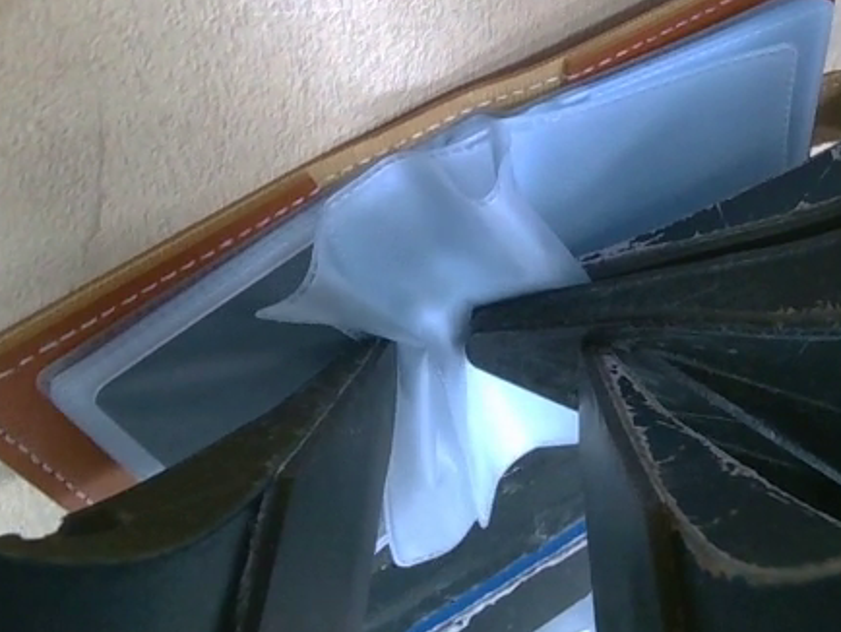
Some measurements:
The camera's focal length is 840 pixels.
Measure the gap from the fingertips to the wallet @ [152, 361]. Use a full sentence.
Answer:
Measured from the fingertips, the wallet @ [152, 361] is 54 millimeters away.
